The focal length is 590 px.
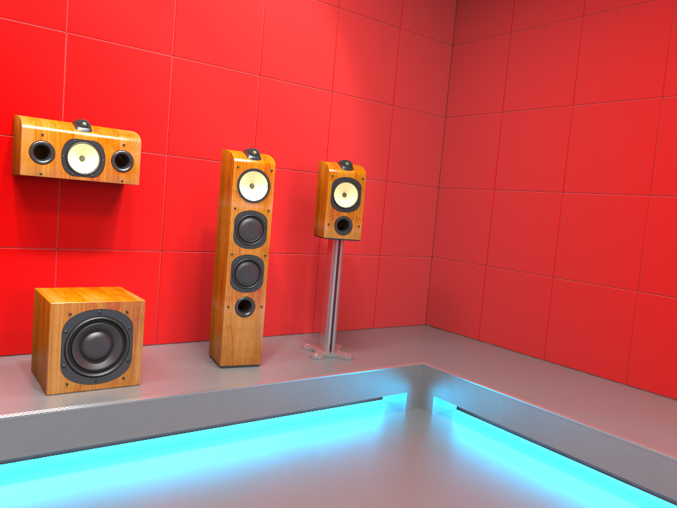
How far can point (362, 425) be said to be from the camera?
2.89 meters

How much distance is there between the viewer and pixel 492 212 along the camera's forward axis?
382 centimetres

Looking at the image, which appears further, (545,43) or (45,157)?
(545,43)

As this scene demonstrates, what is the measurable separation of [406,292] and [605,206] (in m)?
1.46

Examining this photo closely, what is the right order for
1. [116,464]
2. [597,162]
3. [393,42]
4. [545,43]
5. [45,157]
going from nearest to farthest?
[116,464] < [45,157] < [597,162] < [545,43] < [393,42]

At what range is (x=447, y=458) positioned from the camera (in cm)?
258

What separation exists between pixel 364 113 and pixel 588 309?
179 cm

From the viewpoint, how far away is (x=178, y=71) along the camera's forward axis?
9.89ft

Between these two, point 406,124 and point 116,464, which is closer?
point 116,464

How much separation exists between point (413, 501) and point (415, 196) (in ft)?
7.67

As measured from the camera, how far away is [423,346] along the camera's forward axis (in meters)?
3.60

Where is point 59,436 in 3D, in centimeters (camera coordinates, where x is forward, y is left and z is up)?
(212, 101, -66)

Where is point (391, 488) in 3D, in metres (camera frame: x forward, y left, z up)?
(2.26, -0.20, -0.90)

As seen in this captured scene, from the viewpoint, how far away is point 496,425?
304cm

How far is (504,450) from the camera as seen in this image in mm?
2730

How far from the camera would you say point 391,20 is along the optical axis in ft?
12.4

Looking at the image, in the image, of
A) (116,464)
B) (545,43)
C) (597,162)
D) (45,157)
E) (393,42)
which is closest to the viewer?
(116,464)

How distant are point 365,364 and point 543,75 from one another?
2.04 meters

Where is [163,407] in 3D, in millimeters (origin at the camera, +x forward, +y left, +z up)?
(2340, 698, -614)

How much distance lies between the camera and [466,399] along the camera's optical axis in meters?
2.94

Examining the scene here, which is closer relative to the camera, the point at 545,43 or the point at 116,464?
the point at 116,464

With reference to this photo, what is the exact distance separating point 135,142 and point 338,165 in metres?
1.01

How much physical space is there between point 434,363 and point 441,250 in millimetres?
1172
